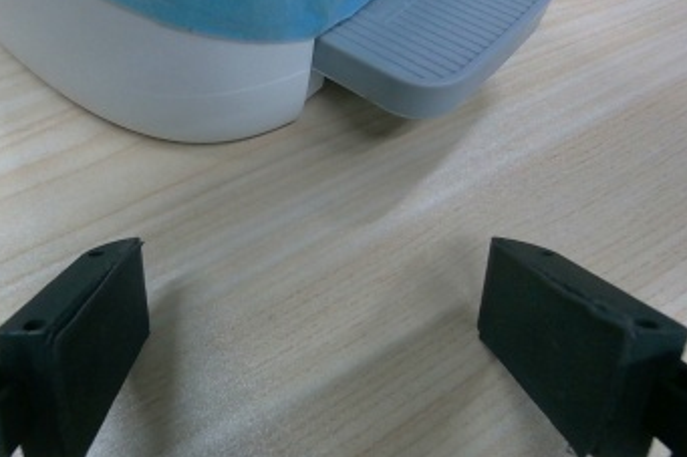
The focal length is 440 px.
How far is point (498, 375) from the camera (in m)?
0.104
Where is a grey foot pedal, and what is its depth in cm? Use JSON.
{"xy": [432, 43], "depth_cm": 11.2}
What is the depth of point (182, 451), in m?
0.094
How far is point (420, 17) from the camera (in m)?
0.117
